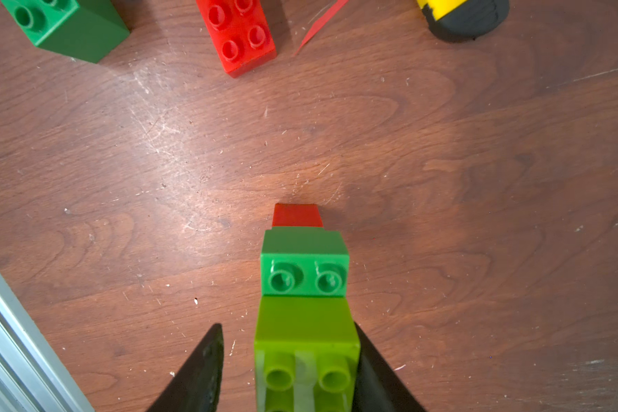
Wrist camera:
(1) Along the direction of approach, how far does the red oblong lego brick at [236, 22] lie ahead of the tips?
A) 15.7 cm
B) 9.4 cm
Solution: B
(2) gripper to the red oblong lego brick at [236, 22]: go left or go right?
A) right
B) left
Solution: B
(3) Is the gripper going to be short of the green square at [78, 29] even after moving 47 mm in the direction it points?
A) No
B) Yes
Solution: B
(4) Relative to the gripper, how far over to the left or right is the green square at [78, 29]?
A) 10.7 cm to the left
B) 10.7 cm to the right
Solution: A
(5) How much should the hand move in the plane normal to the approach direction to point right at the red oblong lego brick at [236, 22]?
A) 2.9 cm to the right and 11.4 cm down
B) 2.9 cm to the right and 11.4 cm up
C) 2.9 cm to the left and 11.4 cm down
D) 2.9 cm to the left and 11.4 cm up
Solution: D
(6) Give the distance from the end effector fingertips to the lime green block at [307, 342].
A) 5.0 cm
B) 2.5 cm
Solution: B
